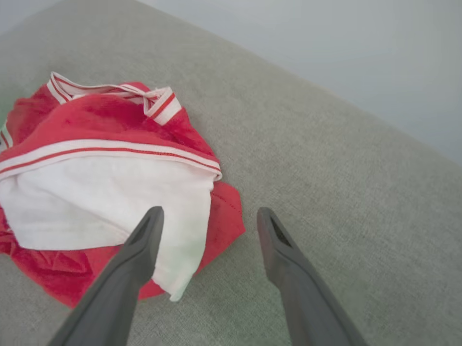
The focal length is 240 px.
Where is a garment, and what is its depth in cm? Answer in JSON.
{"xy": [104, 156], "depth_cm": 16.7}
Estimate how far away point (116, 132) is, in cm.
18.4
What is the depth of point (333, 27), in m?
0.385
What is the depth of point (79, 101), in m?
0.186
